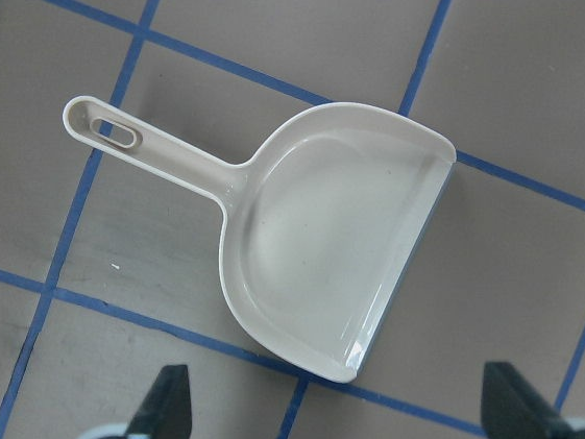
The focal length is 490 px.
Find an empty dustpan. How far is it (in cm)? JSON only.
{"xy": [334, 250], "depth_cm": 43.6}
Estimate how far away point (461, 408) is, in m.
0.456
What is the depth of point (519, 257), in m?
0.452
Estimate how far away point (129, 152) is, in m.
0.382
